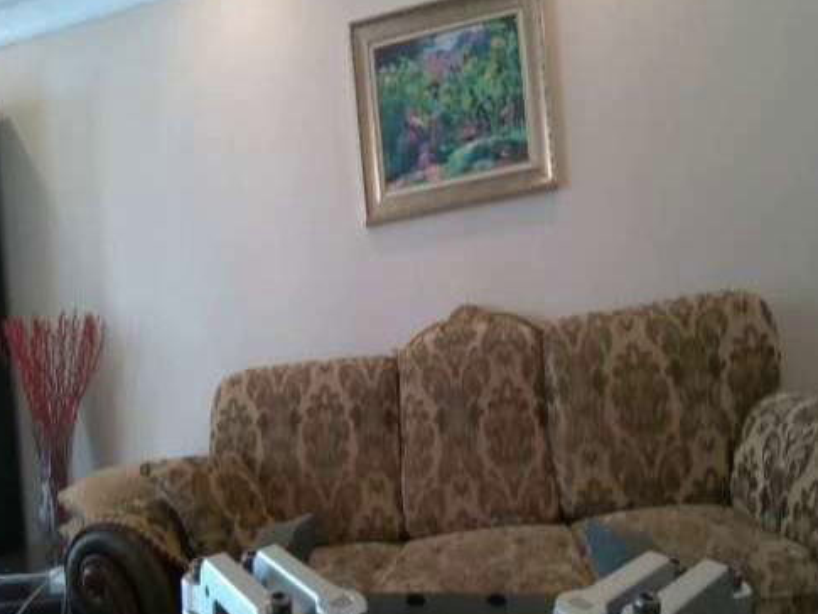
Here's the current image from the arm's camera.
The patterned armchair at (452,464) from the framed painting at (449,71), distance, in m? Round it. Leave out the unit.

1.2

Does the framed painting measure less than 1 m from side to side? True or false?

True

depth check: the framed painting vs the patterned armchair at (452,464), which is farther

framed painting

